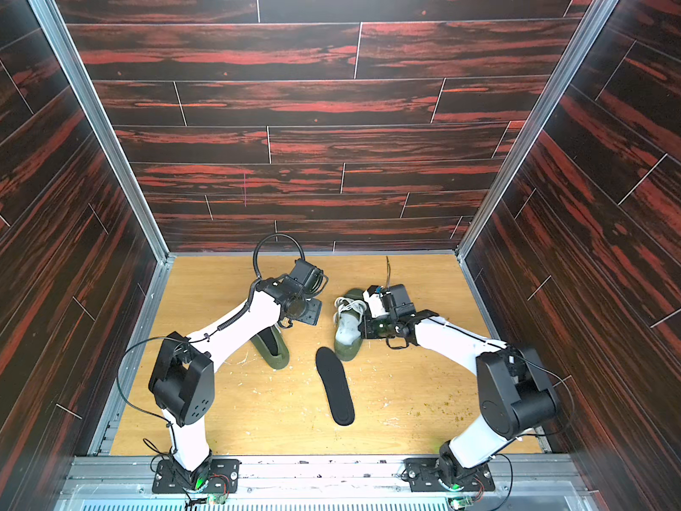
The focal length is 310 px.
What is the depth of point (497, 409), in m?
0.476
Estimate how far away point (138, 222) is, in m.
1.098
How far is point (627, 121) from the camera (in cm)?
62.6
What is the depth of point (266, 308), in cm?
58.1
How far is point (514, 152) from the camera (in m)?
0.921
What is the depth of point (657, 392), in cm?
58.0
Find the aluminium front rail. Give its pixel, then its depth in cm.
(98, 482), 74.1 cm
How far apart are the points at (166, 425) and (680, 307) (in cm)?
91.0
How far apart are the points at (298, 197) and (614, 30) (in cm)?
81.3
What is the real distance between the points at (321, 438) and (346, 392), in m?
0.140
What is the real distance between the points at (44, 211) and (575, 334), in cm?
125.4
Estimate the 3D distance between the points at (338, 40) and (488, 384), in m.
0.775
